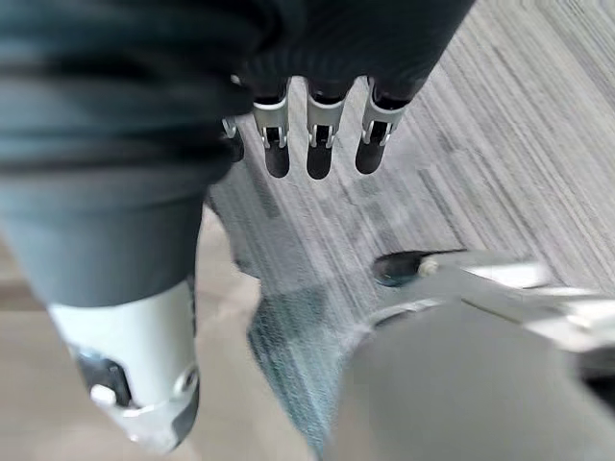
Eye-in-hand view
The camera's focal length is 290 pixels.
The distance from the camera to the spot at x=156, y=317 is 2.6 inches.
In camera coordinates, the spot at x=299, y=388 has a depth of 21.6 inches.
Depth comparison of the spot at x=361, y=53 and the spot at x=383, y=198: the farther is the spot at x=383, y=198.
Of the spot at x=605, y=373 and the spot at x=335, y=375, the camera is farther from the spot at x=335, y=375.
